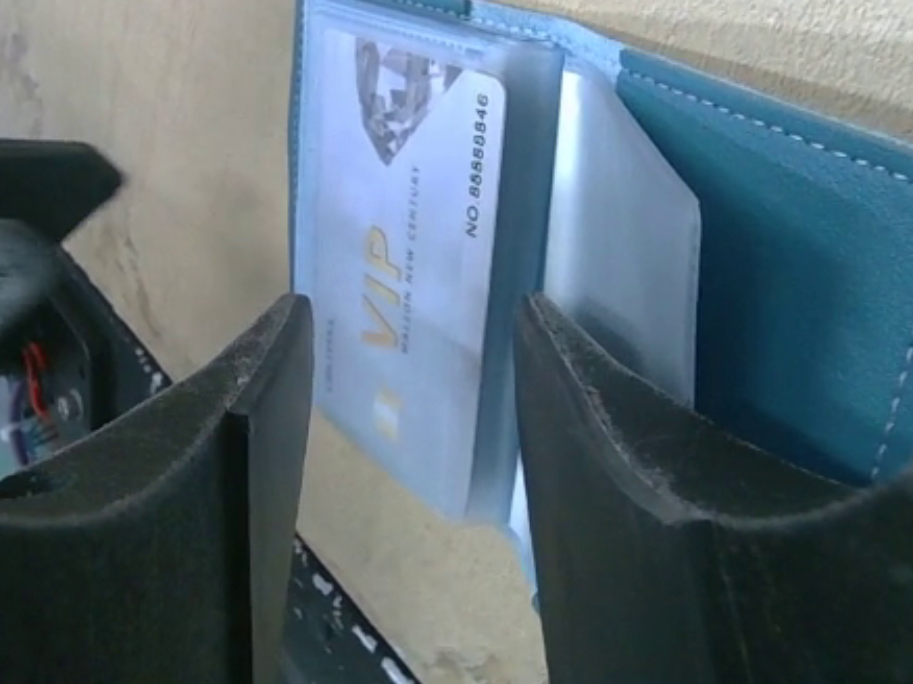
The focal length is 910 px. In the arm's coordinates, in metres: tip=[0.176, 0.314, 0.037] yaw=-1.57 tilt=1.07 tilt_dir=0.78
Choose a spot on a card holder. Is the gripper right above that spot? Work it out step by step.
Card holder: at (849, 215)
Spot straight below the gripper: (468, 298)
Offset right in the image: about 0.062 m
Offset up in the image: about 0.024 m
Image right, in the arm's axes = (cos(yaw), sin(yaw)) = (cos(-1.57), sin(-1.57)) = (0.001, -1.000)
Image up, in the arm's axes = (-sin(yaw), cos(yaw)) = (1.000, 0.001)
Move = offset right * image right + offset up * image up = 0.062 * (0.001, -1.000) + 0.024 * (1.000, 0.001) = (0.024, -0.062) m
New position = tip + move = (0.176, 0.314) + (0.024, -0.062) = (0.200, 0.252) m
Length of the move = sqrt(0.024^2 + (-0.062)^2) = 0.066 m
Lined up (within 0.02 m)? 0.066 >= 0.02, so no
